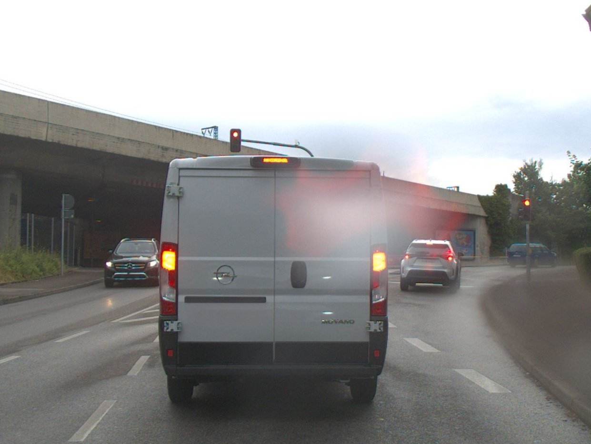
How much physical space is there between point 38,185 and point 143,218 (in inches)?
935

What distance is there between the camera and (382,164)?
6.76 meters

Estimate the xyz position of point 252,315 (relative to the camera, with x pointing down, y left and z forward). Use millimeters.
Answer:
(769, 368, 6607)

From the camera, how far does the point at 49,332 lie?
1307 cm

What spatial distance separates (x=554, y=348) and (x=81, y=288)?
18764 millimetres

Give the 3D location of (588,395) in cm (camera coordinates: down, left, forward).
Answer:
(156, -276, 722)

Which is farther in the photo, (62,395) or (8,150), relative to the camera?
(8,150)

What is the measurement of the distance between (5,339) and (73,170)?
2804cm

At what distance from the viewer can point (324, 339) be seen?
6.67 meters

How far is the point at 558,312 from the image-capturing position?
15183mm

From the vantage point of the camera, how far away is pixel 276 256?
665 centimetres

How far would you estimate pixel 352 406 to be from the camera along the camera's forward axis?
6648 mm

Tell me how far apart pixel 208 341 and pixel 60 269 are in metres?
27.3

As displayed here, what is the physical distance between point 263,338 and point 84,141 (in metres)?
31.5

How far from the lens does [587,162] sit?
3363 centimetres

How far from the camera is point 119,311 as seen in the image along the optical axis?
1719 cm

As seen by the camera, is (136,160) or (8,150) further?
(136,160)

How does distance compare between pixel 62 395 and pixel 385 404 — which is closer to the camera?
pixel 385 404

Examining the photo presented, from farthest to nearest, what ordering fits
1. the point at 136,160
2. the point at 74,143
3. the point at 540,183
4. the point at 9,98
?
the point at 540,183 → the point at 136,160 → the point at 74,143 → the point at 9,98

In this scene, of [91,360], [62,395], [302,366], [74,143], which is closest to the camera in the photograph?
[302,366]

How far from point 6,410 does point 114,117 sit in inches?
1264

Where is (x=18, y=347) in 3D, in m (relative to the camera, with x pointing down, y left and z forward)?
(1.74, 4.05, 11.23)

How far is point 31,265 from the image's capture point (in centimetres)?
2747
